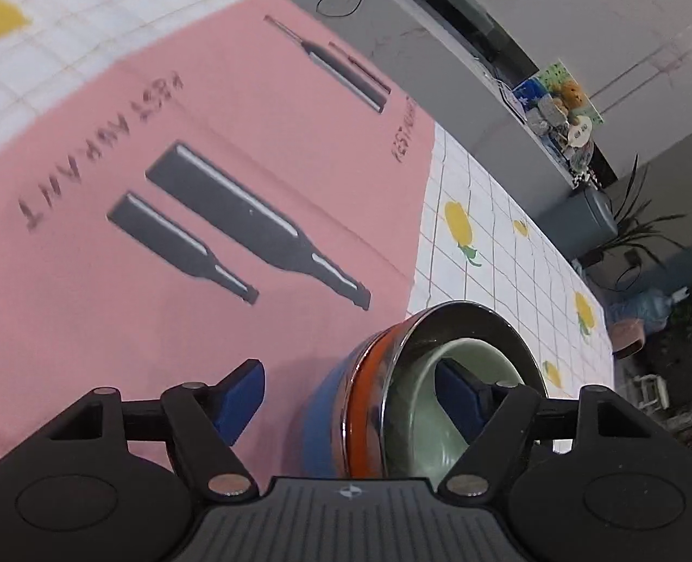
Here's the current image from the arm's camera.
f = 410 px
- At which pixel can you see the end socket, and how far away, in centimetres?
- No end socket in view, so I can't say.
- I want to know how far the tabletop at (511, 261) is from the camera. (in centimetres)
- 46.9 centimeters
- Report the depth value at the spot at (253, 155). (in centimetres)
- 27.0 centimeters
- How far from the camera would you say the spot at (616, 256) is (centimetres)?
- 197.3 centimeters
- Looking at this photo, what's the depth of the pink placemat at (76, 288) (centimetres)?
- 16.1 centimeters
